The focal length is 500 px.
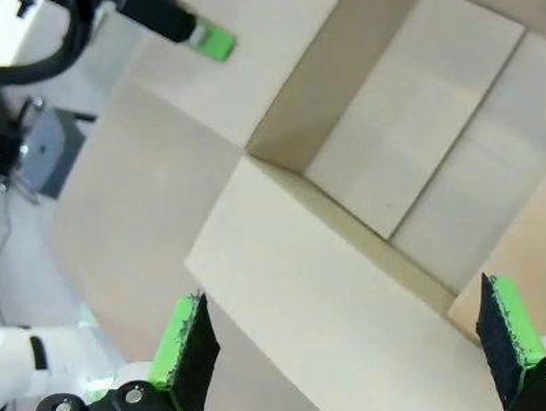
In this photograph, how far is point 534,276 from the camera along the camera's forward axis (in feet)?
0.963

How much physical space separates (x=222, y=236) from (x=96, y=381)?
446mm

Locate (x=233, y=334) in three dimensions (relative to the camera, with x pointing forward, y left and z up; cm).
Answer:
(57.2, 4.8, -15.0)

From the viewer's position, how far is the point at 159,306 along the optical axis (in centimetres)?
64.9

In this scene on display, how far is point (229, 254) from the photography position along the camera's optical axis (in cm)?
46.0

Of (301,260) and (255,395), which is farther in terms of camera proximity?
(255,395)

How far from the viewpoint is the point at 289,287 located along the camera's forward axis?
416 mm

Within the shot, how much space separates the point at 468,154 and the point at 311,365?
0.237 meters

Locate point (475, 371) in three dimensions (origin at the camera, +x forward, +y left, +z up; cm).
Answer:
(31.6, -13.8, -11.8)

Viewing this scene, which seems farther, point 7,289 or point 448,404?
point 7,289

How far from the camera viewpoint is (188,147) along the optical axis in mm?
668

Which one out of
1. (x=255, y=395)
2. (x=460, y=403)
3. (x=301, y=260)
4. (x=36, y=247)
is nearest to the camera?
(x=460, y=403)

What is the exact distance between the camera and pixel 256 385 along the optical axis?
543 millimetres

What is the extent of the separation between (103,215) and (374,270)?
51.6 cm

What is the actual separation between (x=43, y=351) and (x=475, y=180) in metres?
0.629

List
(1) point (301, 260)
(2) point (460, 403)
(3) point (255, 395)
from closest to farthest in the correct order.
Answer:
(2) point (460, 403)
(1) point (301, 260)
(3) point (255, 395)

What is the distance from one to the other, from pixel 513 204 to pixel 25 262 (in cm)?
252.6

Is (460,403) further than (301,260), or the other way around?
(301,260)

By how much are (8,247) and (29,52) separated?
1656mm

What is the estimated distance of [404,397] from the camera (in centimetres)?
34.5

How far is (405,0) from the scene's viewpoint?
47.4cm

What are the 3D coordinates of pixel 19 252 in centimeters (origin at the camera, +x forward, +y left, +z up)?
(245.1, 135.7, -26.1)

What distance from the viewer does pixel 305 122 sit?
0.487 m
